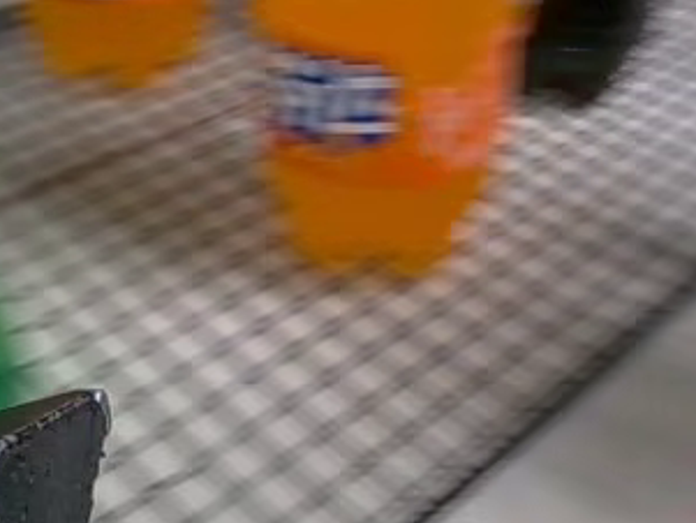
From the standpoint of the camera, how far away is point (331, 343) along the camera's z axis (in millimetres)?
221

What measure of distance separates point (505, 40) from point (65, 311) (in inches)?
4.88

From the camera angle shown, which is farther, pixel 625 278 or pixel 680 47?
pixel 680 47

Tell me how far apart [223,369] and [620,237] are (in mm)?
117

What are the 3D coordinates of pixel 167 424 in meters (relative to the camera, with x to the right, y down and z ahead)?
(-0.040, 0.036, 0.200)

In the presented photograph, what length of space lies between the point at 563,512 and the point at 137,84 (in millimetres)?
202

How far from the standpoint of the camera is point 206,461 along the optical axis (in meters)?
0.191

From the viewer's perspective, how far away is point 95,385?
209 millimetres

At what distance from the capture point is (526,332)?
22.4cm

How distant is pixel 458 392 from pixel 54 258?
11.4cm

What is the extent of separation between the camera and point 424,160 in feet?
0.699

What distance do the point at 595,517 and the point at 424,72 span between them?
3.94 inches

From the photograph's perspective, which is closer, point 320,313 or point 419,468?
point 419,468

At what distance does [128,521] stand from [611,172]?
0.179m

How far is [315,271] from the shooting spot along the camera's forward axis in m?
0.242

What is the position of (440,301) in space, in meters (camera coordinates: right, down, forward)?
(0.023, 0.011, 0.233)

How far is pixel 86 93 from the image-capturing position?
12.30 inches

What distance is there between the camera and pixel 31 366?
8.37 inches

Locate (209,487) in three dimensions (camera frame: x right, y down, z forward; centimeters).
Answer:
(-2.9, 4.7, 18.6)

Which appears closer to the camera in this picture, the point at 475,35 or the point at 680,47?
the point at 475,35

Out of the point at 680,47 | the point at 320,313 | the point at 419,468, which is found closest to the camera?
the point at 419,468

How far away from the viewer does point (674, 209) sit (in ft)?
0.872

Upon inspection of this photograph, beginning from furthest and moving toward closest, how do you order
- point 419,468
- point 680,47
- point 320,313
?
point 680,47
point 320,313
point 419,468
